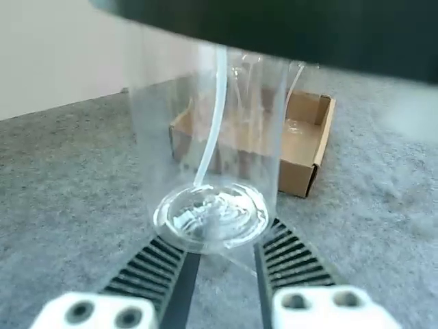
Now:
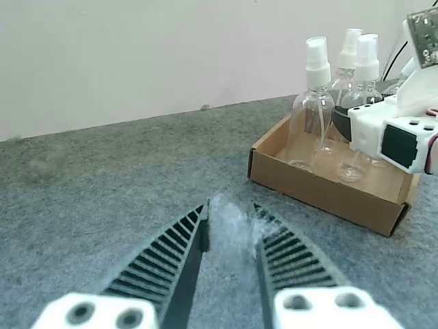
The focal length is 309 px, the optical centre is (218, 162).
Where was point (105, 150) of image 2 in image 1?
[12, 145]
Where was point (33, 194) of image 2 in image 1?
out of view
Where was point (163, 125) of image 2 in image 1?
[79, 112]
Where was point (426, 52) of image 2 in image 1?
moved
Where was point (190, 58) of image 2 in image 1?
[100, 37]
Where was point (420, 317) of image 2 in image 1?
hidden
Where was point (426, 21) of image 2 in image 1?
moved
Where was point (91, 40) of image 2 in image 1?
out of view
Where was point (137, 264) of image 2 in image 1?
on the gripper
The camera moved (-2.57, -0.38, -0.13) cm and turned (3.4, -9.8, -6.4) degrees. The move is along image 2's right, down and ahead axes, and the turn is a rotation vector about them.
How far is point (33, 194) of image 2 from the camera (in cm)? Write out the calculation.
In image 1: out of view, so can't triangulate
Depth by eye ≈ 31.6 cm
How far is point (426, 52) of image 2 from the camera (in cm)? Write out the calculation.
In image 1: it moved, so can't triangulate
Depth by eye ≈ 21.4 cm
